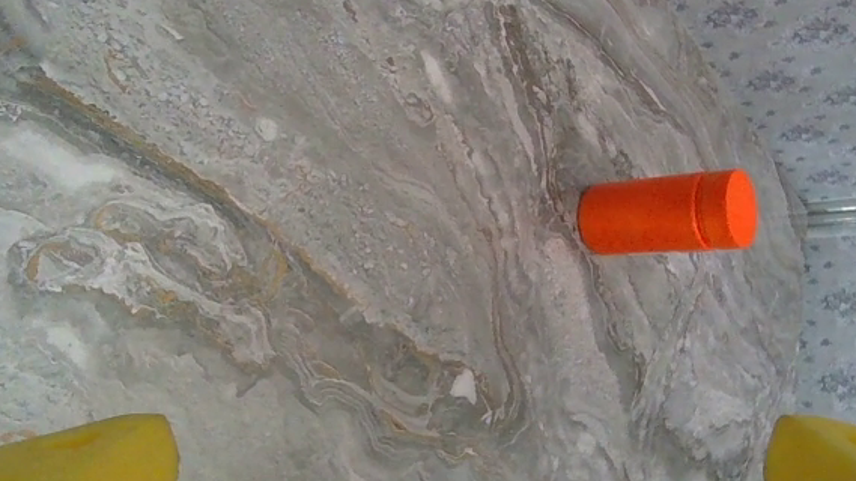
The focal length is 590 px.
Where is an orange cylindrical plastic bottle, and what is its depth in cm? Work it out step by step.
Location: (692, 211)
Endpoints: (578, 219), (755, 208)
Size in the image = √((755 - 578)² + (219 - 208)²) = 177 px
True size ≈ 11.6 cm
Distance = focal length · true size / size in the image = 590 · 11.6 / 177 = 38.7 cm
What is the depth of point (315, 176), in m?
0.282
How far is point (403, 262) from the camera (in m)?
0.316
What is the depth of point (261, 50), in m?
0.266
